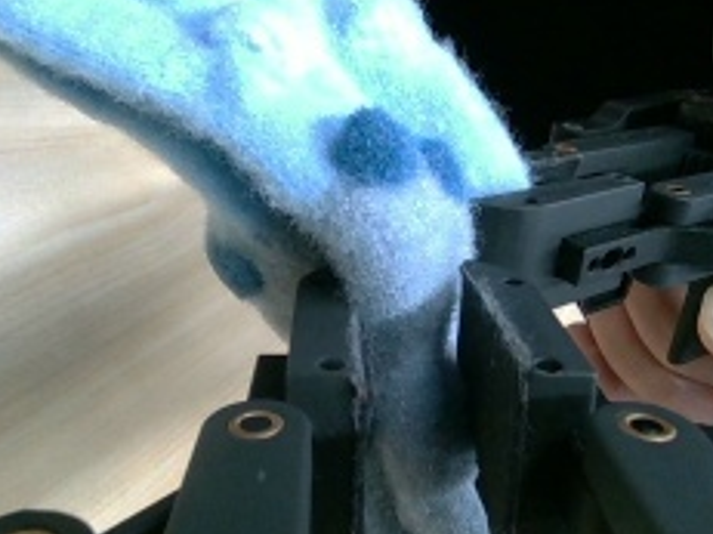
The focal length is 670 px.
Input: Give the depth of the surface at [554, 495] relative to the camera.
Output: 67 millimeters
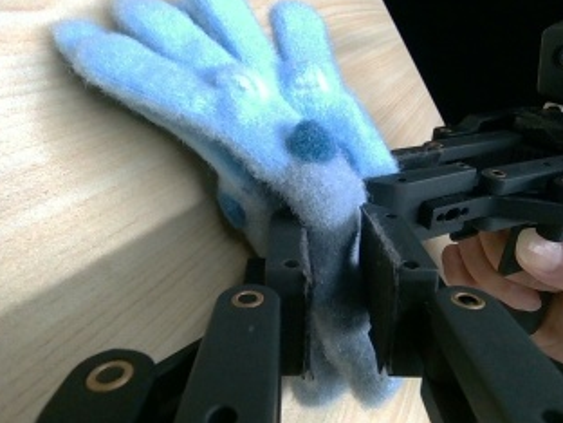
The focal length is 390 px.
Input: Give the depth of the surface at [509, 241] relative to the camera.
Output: 142 millimeters
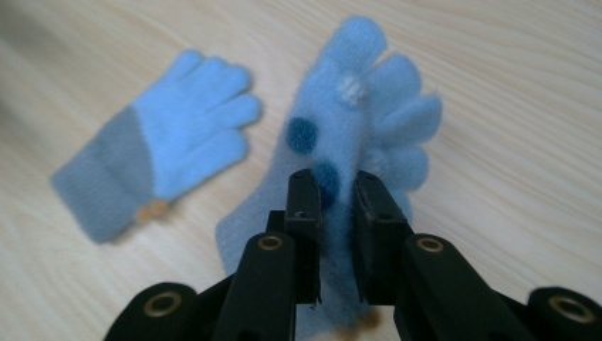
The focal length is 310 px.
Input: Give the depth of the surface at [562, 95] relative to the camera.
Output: 194 millimeters
